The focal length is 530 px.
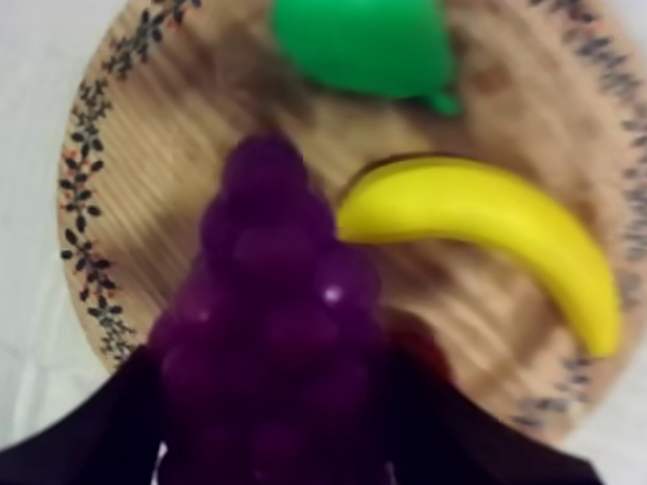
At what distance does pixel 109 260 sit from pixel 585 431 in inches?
10.15

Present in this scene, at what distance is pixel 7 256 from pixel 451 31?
0.856 ft

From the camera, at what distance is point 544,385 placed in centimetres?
23.5

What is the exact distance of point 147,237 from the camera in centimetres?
24.3

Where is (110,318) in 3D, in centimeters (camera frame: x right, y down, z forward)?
(-10.6, 3.8, 24.6)

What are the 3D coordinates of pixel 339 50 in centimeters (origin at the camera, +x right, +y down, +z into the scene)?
(0.6, -7.2, 19.0)

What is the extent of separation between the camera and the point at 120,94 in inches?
9.23

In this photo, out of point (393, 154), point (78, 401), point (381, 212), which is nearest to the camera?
point (381, 212)

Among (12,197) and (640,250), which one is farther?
(12,197)

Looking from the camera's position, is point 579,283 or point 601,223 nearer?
point 579,283

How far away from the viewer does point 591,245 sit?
0.658 ft

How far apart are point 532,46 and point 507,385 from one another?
0.160 meters

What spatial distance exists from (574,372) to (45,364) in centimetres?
28.2

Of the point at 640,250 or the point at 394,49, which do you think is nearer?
the point at 394,49

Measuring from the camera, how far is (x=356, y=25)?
182 millimetres

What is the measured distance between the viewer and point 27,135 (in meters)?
0.250

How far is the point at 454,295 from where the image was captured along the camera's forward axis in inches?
9.41

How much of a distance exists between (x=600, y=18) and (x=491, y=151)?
8.8cm

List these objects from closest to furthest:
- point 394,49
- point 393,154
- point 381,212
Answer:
point 394,49
point 381,212
point 393,154

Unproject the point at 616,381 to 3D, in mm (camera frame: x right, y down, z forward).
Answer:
(147, 69, 229)

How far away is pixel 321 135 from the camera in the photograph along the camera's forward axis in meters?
0.234

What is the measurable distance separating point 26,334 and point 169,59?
0.567ft

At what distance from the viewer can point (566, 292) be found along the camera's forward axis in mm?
207
